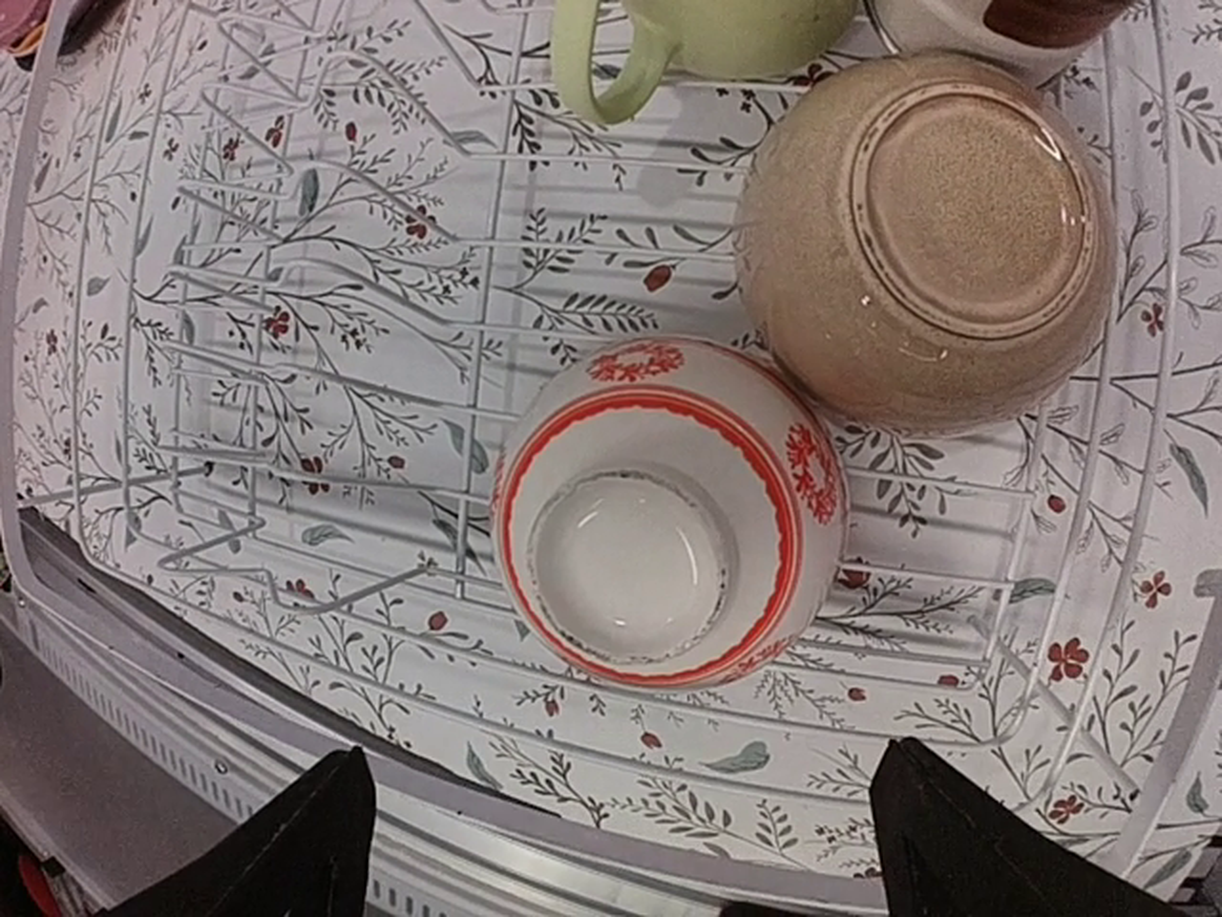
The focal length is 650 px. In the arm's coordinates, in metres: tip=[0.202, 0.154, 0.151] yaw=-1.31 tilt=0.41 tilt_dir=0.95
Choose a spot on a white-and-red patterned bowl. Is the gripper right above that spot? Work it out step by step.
White-and-red patterned bowl: at (673, 514)
Where the gripper would land: (685, 647)
Offset right in the picture: about -0.003 m
Offset up in the picture: about 0.032 m
Picture right, in the arm's axes = (cos(yaw), sin(yaw)) = (cos(-1.31), sin(-1.31)) = (0.258, -0.966)
Picture up, in the arm's axes = (-sin(yaw), cos(yaw)) = (0.966, 0.258)
Move = offset right * picture right + offset up * picture up = -0.003 * (0.258, -0.966) + 0.032 * (0.966, 0.258) = (0.030, 0.011) m
Target = tip + move = (0.202, 0.154) + (0.030, 0.011) = (0.232, 0.165) m
Distance to move = sqrt(0.030^2 + 0.011^2) = 0.032 m
Lined up (within 0.02 m)? 0.032 >= 0.02, so no
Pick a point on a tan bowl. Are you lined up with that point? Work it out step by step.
Tan bowl: at (927, 234)
Where the gripper would land: (685, 647)
Offset right in the picture: about 0.054 m
Offset up in the picture: about 0.093 m
Picture right, in the arm's axes = (cos(yaw), sin(yaw)) = (cos(-1.31), sin(-1.31)) = (0.258, -0.966)
Picture up, in the arm's axes = (-sin(yaw), cos(yaw)) = (0.966, 0.258)
Move = offset right * picture right + offset up * picture up = 0.054 * (0.258, -0.966) + 0.093 * (0.966, 0.258) = (0.104, -0.028) m
Target = tip + move = (0.202, 0.154) + (0.104, -0.028) = (0.306, 0.126) m
Distance to move = sqrt(0.104^2 + (-0.028)^2) = 0.108 m
Lined up (within 0.02 m)? 0.108 >= 0.02, so no
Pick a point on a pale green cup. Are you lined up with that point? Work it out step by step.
Pale green cup: at (718, 39)
Where the gripper would land: (685, 647)
Offset right in the picture: about 0.009 m
Offset up in the picture: about 0.160 m
Picture right, in the arm's axes = (cos(yaw), sin(yaw)) = (cos(-1.31), sin(-1.31)) = (0.258, -0.966)
Picture up, in the arm's axes = (-sin(yaw), cos(yaw)) = (0.966, 0.258)
Move = offset right * picture right + offset up * picture up = 0.009 * (0.258, -0.966) + 0.160 * (0.966, 0.258) = (0.157, 0.033) m
Target = tip + move = (0.202, 0.154) + (0.157, 0.033) = (0.359, 0.187) m
Distance to move = sqrt(0.157^2 + 0.033^2) = 0.160 m
Lined up (within 0.02 m)? 0.160 >= 0.02, so no
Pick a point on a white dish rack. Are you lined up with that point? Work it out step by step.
White dish rack: at (944, 619)
Where the gripper would land: (685, 647)
Offset right in the picture: about 0.083 m
Offset up in the picture: about -0.026 m, after correcting for the viewing angle (in raw pixels, the point is above the landing spot)
Picture right, in the arm's axes = (cos(yaw), sin(yaw)) = (cos(-1.31), sin(-1.31)) = (0.258, -0.966)
Picture up, in the arm's axes = (-sin(yaw), cos(yaw)) = (0.966, 0.258)
Move = offset right * picture right + offset up * picture up = 0.083 * (0.258, -0.966) + (-0.026) * (0.966, 0.258) = (-0.004, -0.087) m
Target = tip + move = (0.202, 0.154) + (-0.004, -0.087) = (0.198, 0.067) m
Distance to move = sqrt((-0.004)^2 + (-0.087)^2) = 0.087 m
Lined up (within 0.02 m)? 0.087 >= 0.02, so no
